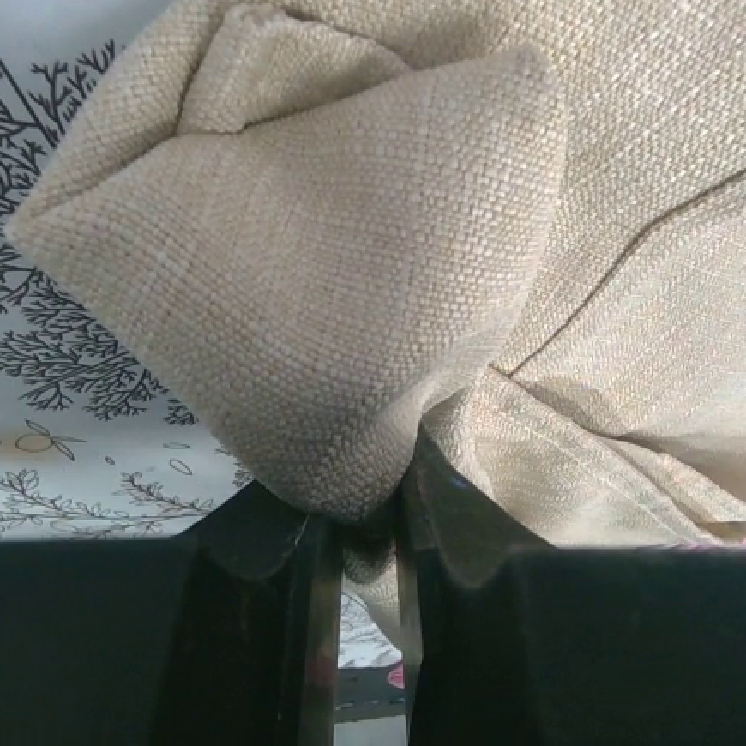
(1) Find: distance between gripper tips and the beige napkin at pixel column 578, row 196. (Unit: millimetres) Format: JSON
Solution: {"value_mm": 66}
